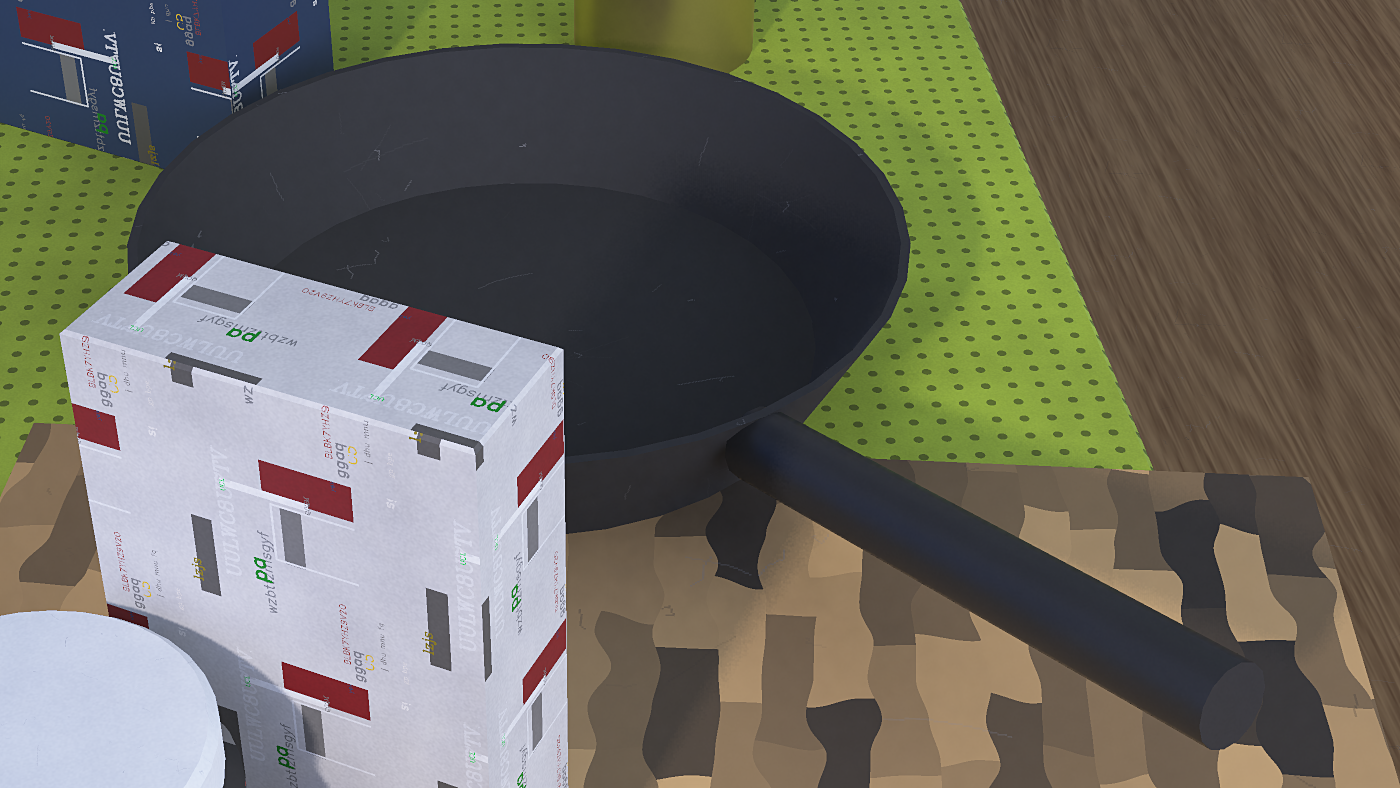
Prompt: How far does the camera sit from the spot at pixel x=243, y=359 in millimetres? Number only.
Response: 426

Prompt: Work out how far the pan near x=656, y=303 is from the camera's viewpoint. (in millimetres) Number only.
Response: 732

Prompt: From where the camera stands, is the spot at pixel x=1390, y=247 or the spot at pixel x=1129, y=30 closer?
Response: spot at pixel x=1390, y=247

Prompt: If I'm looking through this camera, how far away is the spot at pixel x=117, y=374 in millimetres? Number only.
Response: 433

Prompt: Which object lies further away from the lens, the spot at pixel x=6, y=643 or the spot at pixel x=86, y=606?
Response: spot at pixel x=86, y=606

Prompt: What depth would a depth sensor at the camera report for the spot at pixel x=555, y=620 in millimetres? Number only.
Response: 469

